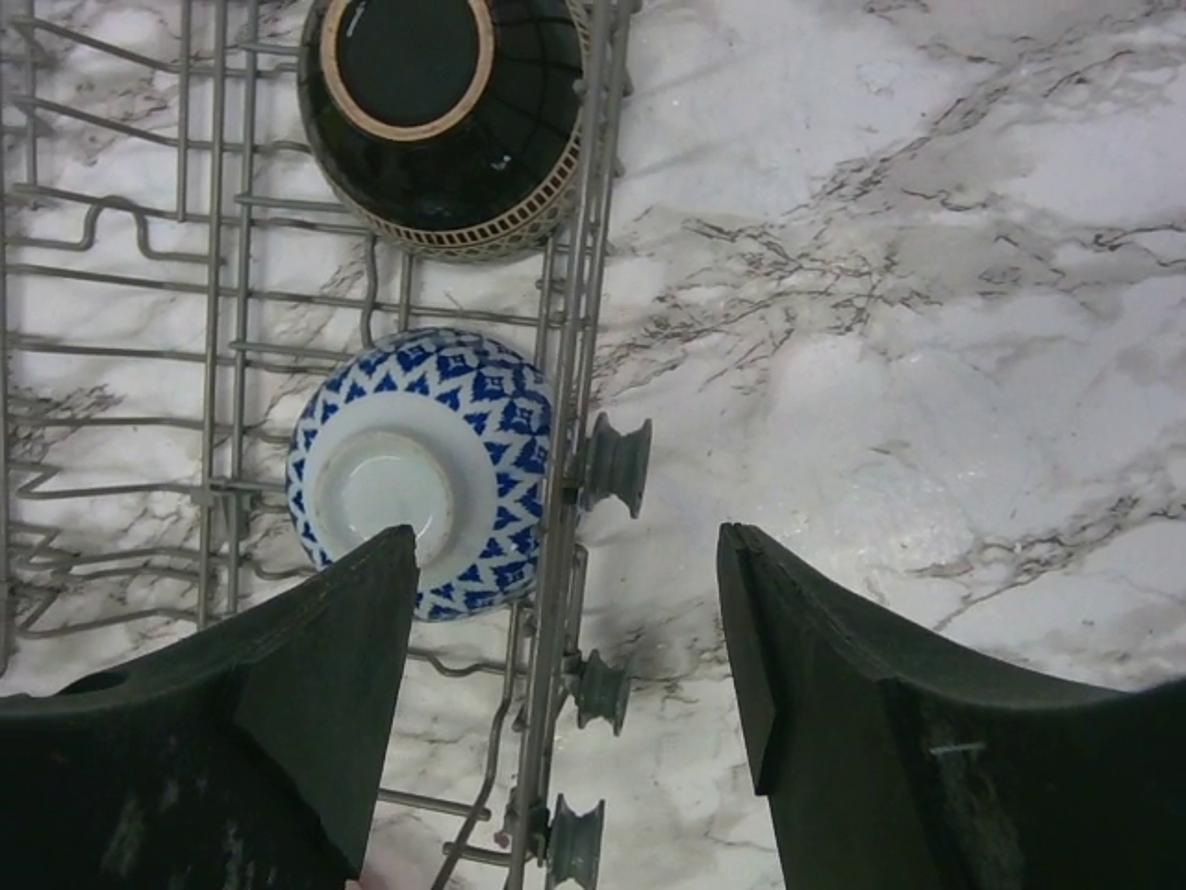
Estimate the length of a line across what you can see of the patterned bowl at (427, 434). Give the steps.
Real size ≈ 9.1 cm
Opposite edges: (287, 458), (542, 485)
Apparent size = √((542 - 287)² + (485 - 458)²) = 256 px
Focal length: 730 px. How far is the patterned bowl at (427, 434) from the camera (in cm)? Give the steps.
Distance = focal length × real size / apparent size = 730 × 9.1 / 256 = 25.9 cm
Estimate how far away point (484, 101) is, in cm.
21.0
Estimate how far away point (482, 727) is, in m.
0.31
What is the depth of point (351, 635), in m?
0.11
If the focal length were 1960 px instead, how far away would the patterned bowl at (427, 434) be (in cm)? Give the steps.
Distance = focal length × real size / apparent size = 1960 × 9.1 / 256 = 69.7 cm
